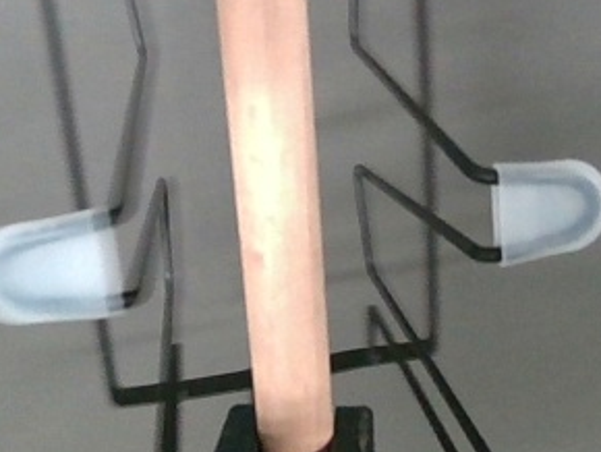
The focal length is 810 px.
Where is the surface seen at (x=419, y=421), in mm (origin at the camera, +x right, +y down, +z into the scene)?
(76, 124, 512)

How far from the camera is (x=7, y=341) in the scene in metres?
0.47

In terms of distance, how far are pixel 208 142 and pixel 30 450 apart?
0.22 m

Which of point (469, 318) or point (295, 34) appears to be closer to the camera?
point (295, 34)

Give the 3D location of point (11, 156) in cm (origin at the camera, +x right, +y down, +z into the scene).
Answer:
(-15.2, -3.7, 43.1)

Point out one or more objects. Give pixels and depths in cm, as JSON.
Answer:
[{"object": "rod", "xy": [258, 73], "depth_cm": 12.6}]

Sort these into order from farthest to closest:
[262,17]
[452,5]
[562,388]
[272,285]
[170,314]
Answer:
[562,388]
[170,314]
[452,5]
[272,285]
[262,17]

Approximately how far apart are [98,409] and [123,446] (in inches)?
1.19

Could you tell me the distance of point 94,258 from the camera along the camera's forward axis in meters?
0.15

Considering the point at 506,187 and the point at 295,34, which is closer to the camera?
the point at 295,34

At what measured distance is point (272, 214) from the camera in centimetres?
13.6

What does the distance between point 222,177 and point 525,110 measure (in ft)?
0.56

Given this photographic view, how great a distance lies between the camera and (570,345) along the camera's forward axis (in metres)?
0.50

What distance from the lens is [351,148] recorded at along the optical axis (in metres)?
0.44

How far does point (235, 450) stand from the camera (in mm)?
145

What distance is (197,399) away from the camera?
0.49m

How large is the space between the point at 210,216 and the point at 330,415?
0.31 metres

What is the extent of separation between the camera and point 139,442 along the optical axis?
505 millimetres
